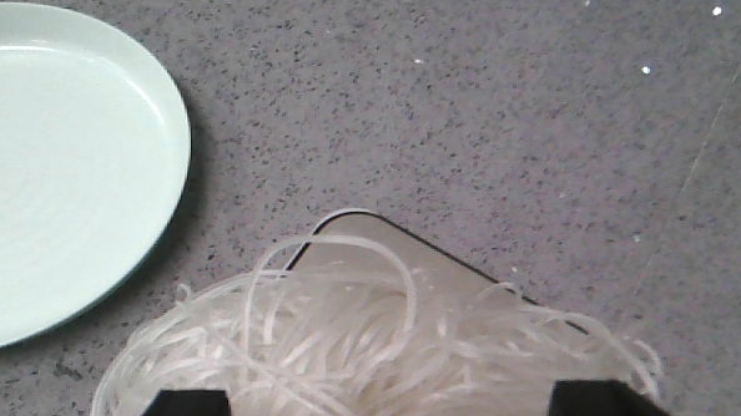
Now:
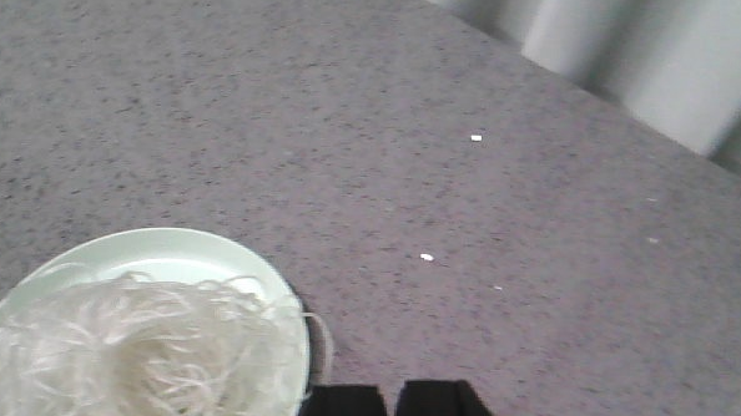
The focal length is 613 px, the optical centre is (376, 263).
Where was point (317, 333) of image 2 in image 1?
[200, 116]
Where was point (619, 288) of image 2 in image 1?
[553, 47]
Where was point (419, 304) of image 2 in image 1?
[323, 79]
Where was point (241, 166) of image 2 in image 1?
out of view
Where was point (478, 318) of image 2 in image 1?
[394, 89]
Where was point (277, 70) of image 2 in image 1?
out of view
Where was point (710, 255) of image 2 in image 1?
[653, 8]
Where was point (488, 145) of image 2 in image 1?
out of view
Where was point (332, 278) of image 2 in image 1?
[215, 57]
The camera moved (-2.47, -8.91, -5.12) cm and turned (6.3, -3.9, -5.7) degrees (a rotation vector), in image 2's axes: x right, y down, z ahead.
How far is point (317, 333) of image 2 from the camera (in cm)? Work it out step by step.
Match in image 1: (200, 116)
Lens distortion: small
Corrected for the turn = (200, 116) rotated by (-6.3, 3.9, 5.7) degrees = (259, 173)
Disparity in y = 173 - 333 = -160 px
Pixels from centre = 173 - 263 = -90 px
Depth = (focal length · move down - pixels from centre · move ahead) / disparity = (613 · (-8.91) - (-90) · (-5.12)) / (-160) = (-5461.83 - 460.8) / (-160) = -5922.63 / (-160) = 37.0 cm
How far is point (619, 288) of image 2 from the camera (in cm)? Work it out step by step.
Match in image 1: (553, 47)
Lens distortion: small
Corrected for the turn = (553, 47) rotated by (-6.3, 3.9, 5.7) degrees = (610, 136)
Disparity in y = 136 - 288 = -152 px
Pixels from centre = 136 - 263 = -127 px
Depth = (focal length · move down - pixels from centre · move ahead) / disparity = (613 · (-8.91) - (-127) · (-5.12)) / (-152) = (-5461.83 - 650.24) / (-152) = -6112.07 / (-152) = 40.2 cm
